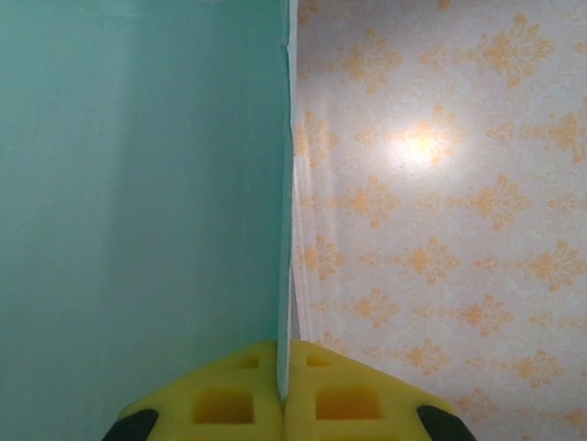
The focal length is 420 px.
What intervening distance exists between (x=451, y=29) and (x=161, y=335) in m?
0.36

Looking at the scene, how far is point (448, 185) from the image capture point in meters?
0.42

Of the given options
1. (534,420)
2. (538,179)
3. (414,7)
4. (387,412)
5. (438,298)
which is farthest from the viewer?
(534,420)

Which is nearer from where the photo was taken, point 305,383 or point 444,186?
point 305,383

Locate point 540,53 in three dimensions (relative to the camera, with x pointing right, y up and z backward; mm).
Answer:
(211, 142, -351)

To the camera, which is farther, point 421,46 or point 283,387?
point 421,46

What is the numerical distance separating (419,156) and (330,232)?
13.0 cm

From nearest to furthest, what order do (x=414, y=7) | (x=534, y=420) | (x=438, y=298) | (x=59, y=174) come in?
(x=59, y=174) → (x=414, y=7) → (x=438, y=298) → (x=534, y=420)

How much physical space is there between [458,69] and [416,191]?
125 millimetres

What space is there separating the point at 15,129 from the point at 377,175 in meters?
0.36

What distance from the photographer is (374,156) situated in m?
0.43

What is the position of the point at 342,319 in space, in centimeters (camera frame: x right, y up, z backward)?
(6.1, -12.5, -53.3)

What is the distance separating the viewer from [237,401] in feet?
0.24

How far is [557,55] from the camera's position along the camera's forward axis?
349 millimetres

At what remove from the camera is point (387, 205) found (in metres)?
0.45

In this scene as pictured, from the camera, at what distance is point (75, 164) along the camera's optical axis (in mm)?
122

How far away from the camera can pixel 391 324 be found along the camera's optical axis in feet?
1.70

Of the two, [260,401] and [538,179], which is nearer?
[260,401]

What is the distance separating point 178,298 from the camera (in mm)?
122

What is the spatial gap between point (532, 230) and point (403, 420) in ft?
1.40

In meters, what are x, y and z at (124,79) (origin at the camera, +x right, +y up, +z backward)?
(-0.055, 0.046, -0.131)

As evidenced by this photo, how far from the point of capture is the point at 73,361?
117 millimetres

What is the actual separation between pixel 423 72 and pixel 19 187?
352 mm
